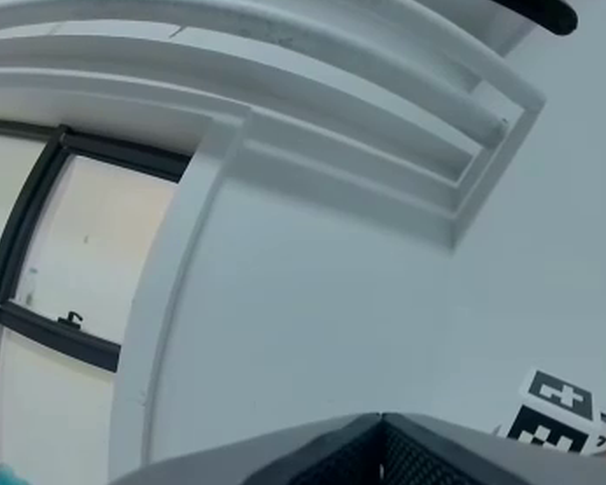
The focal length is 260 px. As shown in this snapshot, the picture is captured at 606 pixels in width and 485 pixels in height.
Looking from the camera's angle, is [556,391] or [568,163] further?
[568,163]

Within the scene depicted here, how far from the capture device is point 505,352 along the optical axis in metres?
0.537

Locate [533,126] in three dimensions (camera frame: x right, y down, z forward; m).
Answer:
(0.752, -0.443, 0.671)

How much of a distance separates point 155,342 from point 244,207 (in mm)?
481

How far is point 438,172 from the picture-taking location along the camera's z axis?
43.70 inches

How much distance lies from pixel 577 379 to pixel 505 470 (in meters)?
0.617

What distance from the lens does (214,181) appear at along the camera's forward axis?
2.880 feet

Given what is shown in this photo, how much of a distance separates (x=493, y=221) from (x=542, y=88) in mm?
554

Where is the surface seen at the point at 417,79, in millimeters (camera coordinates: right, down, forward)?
(359, -581, 804)

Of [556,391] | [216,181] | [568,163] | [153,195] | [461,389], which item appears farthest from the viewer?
[153,195]

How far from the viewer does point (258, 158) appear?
3.173 ft

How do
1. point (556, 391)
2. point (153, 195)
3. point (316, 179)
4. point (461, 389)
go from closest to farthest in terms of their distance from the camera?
point (556, 391) → point (461, 389) → point (316, 179) → point (153, 195)

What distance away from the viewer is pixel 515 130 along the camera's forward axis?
75.9 centimetres

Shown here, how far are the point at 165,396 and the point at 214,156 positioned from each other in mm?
743

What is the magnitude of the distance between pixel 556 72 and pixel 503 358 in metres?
1.016

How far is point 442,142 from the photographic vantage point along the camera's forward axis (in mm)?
1032

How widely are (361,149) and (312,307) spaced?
67.2 cm

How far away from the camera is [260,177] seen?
941 millimetres

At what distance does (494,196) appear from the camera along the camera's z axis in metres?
0.788

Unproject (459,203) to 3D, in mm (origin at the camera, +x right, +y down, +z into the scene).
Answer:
(659, -188, 1009)

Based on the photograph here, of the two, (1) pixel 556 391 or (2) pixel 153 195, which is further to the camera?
(2) pixel 153 195

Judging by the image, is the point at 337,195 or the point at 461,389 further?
the point at 337,195

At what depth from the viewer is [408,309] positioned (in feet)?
2.820
